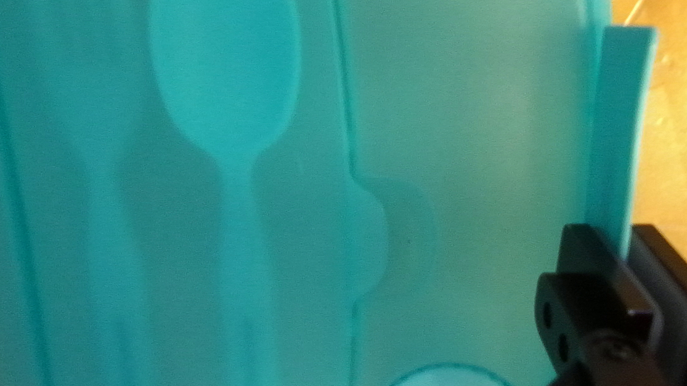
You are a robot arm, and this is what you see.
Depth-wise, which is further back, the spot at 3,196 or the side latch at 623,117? the spot at 3,196
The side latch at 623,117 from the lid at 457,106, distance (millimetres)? 39 mm
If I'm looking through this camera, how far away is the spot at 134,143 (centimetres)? 17.3 cm
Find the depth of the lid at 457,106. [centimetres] 16.5 cm
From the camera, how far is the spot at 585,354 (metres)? 0.112 m
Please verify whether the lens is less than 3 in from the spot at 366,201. no
